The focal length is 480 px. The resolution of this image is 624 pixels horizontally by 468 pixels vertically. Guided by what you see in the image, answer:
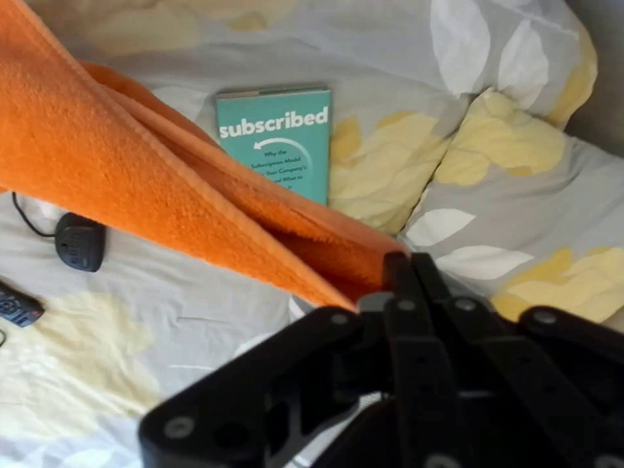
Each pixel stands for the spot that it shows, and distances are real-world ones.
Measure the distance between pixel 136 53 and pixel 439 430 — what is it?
645 mm

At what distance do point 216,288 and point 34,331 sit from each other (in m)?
0.310

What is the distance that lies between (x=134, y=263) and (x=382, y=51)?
1.680 feet

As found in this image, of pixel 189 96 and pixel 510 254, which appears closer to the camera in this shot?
pixel 189 96

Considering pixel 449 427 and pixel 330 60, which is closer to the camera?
pixel 449 427

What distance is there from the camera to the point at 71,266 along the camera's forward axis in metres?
0.731

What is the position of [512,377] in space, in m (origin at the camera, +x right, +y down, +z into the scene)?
(0.038, 0.028, 0.091)

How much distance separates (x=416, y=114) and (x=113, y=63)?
437 mm

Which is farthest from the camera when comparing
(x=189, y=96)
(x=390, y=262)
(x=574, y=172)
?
(x=574, y=172)

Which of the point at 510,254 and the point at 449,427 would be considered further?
the point at 510,254

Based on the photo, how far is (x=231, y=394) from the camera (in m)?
0.093

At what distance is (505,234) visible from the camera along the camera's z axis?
0.743 metres

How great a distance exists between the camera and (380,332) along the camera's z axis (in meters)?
0.122

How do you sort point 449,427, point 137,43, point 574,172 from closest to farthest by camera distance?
point 449,427, point 137,43, point 574,172

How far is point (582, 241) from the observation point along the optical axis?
0.722m

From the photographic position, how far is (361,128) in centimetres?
73.9

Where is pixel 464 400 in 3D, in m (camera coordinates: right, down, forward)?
(0.030, 0.033, 0.094)

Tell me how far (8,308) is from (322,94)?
23.19 inches

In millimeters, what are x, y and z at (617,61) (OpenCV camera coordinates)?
(531, -301, 827)

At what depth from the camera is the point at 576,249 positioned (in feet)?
2.378

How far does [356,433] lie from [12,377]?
3.215ft

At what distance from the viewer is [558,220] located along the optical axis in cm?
72.4

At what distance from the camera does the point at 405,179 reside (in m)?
0.813
